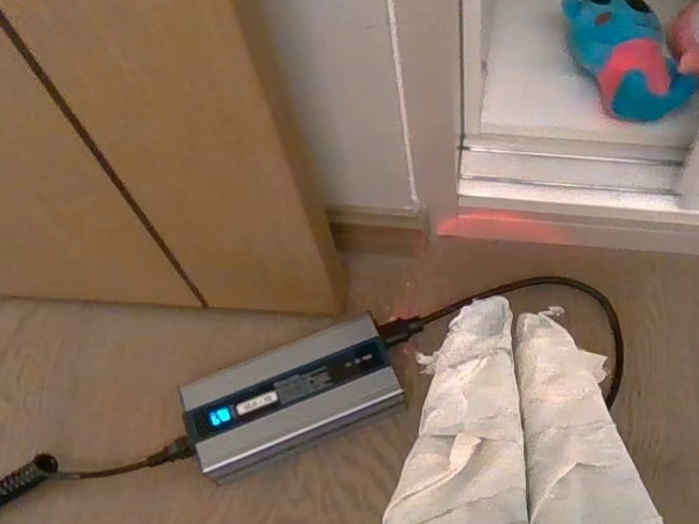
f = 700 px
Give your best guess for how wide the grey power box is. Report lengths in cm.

about 10.6 cm

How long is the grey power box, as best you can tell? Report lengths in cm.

about 21.7 cm

